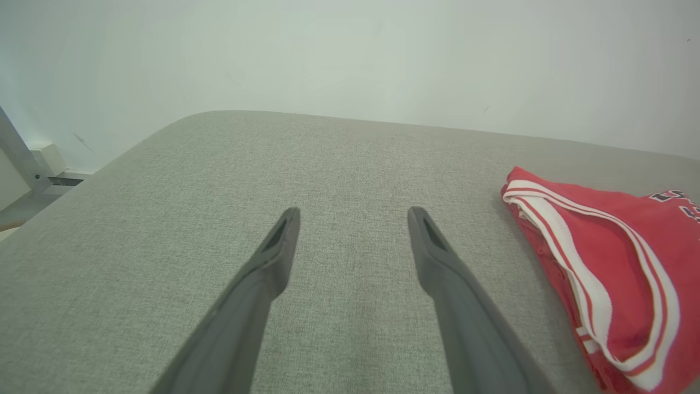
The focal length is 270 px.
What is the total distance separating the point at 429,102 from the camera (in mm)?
592

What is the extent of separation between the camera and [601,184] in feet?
1.02

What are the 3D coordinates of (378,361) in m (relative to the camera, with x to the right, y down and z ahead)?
(0.017, 0.093, 0.160)

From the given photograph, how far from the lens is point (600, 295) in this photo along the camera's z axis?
0.17 m

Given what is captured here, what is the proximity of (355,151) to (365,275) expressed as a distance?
7.05 inches

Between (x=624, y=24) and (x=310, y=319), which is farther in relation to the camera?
(x=624, y=24)

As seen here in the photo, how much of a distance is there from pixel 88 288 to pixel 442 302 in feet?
0.79

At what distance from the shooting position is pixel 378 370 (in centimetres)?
15.6

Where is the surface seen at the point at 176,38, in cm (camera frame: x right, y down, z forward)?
(-36.6, -36.0, 53.7)

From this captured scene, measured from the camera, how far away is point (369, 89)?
0.58 m

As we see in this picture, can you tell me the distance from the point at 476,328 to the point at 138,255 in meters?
0.24

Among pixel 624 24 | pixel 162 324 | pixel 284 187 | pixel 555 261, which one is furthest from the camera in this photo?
pixel 624 24

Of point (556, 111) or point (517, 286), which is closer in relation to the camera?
point (517, 286)

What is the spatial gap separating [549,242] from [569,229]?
0.078 feet

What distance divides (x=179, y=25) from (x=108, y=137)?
0.38 meters

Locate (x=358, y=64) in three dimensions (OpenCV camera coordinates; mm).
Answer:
(18, -307, 554)

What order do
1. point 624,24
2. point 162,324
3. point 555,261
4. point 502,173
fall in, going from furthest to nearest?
point 624,24 → point 502,173 → point 555,261 → point 162,324

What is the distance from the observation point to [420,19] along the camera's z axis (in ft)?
1.65

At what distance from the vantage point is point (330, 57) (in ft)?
1.80

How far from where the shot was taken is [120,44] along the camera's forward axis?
54.5 cm

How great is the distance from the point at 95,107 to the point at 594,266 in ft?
3.21

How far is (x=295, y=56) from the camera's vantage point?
55.0 cm

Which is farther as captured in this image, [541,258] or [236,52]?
[236,52]
